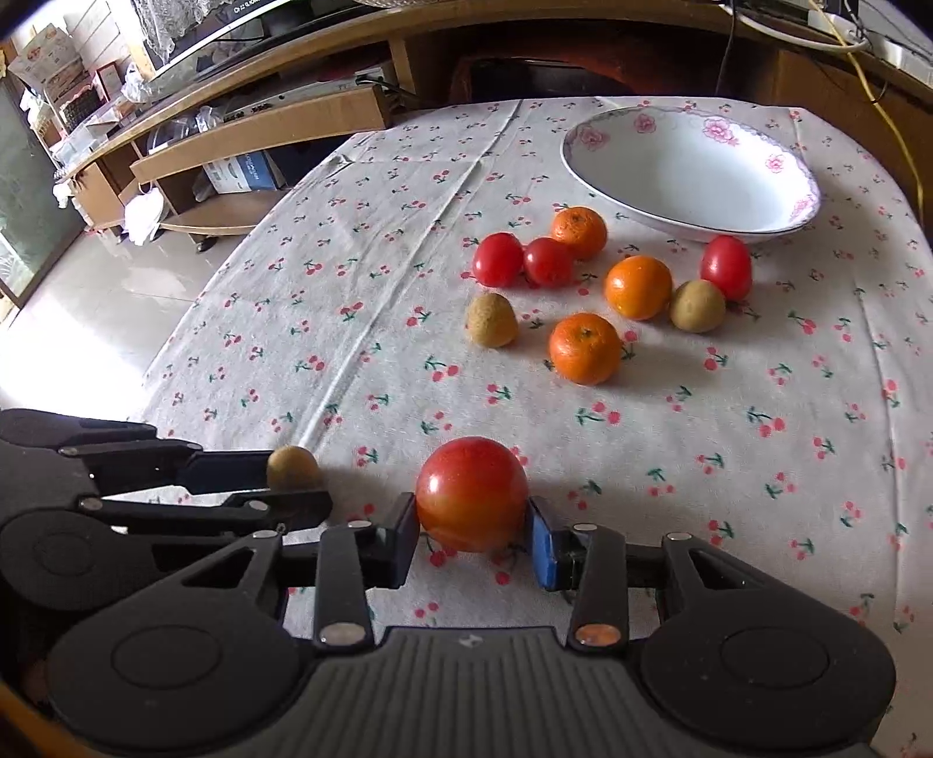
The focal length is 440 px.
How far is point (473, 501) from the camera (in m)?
0.127
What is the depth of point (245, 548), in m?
0.080
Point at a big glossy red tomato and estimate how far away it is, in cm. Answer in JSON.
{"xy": [472, 492], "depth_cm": 12.7}
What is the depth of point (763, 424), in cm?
16.5
